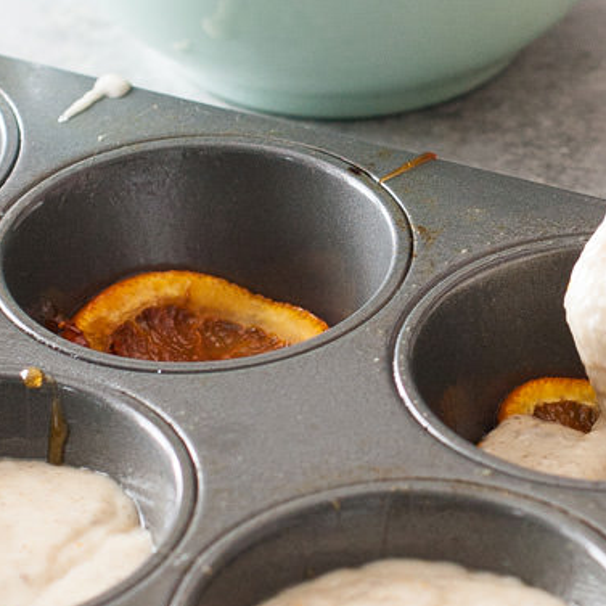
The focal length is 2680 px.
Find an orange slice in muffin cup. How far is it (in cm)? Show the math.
Pixel: (187, 319)
Endpoints: (60, 322), (327, 322)
Size in the image = 327 − 60 = 267 px
True size ≈ 5.7 cm
Depth = focal length × true size / size in the image = 2680 × 5.7 / 267 = 57.2 cm
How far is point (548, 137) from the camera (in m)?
0.643
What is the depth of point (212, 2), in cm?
59.9
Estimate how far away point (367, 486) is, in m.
0.493
